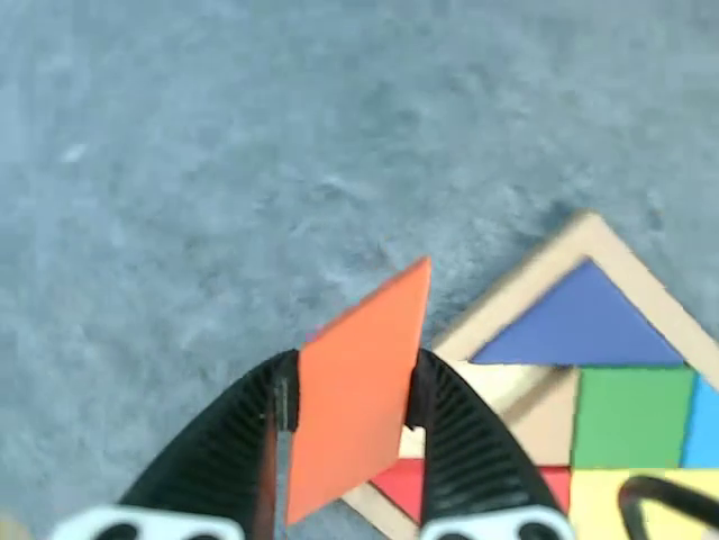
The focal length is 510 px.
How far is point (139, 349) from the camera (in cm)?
17.1
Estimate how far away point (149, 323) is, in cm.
16.8
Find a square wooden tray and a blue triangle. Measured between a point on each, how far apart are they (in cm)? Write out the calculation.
Square wooden tray: at (528, 282), depth ≈ 15.3 cm
Blue triangle: at (584, 321), depth ≈ 15.4 cm
Offset in the image plane ≈ 2.1 cm
Depth offset = 15.4 - 15.3 = 0.1 cm
Distance = √(offset in the image plane² + depth offset²) = √(2.1² + 0.1²) = 2.1 cm
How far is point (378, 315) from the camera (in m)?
0.117
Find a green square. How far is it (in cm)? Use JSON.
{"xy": [631, 411], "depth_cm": 16.0}
